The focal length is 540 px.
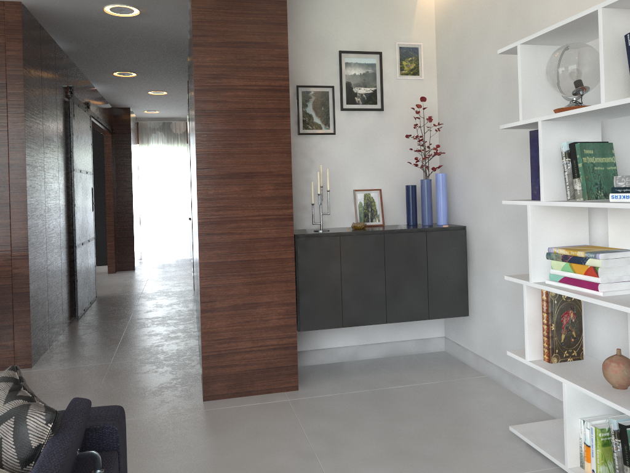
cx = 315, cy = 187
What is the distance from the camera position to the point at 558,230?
7.94 feet

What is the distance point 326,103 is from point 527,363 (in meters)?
2.06

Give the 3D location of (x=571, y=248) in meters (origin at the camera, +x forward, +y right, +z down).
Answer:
(2.27, 1.07, 0.25)

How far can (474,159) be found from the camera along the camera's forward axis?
3.43m

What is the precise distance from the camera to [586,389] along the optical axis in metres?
2.08

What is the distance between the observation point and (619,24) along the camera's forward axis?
1961 millimetres

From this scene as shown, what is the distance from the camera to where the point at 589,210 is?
97.0 inches

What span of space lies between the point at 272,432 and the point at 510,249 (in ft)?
5.31

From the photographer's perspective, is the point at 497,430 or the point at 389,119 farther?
the point at 389,119

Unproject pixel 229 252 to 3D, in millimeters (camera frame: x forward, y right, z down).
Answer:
(3121, -493, 372)

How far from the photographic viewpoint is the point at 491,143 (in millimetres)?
3231

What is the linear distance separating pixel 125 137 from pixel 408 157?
19.4ft

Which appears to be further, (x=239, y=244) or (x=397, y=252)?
(x=397, y=252)

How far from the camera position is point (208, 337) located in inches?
122

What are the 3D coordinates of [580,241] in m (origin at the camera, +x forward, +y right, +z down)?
(2.45, 1.19, 0.24)

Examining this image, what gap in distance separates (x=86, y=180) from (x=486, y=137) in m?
4.33

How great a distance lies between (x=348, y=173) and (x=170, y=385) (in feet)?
5.82

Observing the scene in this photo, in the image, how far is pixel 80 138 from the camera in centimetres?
556

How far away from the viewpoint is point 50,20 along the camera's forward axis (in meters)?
4.20

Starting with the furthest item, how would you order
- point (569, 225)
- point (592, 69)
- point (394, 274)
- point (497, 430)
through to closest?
point (394, 274) > point (497, 430) > point (569, 225) > point (592, 69)

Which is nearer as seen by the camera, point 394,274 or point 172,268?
point 394,274

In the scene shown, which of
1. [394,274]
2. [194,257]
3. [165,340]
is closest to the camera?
[394,274]

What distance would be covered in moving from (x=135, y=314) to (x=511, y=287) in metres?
3.76
